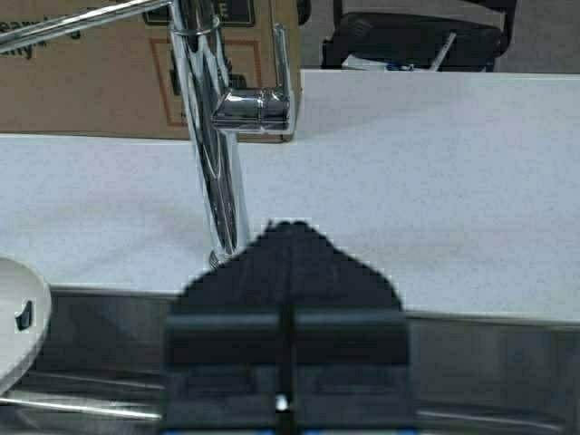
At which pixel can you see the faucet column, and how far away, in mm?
(217, 172), 515 mm

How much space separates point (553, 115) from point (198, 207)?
1.623ft

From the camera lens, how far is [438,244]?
2.020 ft

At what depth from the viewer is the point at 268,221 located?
64.8 cm

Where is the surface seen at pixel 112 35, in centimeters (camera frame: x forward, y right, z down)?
(68.4, -23.5, -19.9)

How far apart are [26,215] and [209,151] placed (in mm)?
302

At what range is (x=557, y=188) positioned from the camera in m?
0.680

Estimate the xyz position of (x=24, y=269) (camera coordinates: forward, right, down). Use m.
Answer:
(0.533, -0.264, 0.060)

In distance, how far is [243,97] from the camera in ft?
1.569

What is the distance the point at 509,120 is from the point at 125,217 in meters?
0.515

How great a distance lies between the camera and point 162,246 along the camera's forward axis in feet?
2.049

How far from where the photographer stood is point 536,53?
2.615 meters

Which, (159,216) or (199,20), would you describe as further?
(159,216)

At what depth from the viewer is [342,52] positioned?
1748 mm

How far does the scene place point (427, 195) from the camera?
0.677 m

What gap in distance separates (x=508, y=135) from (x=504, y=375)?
1.056ft

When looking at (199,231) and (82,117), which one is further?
(82,117)
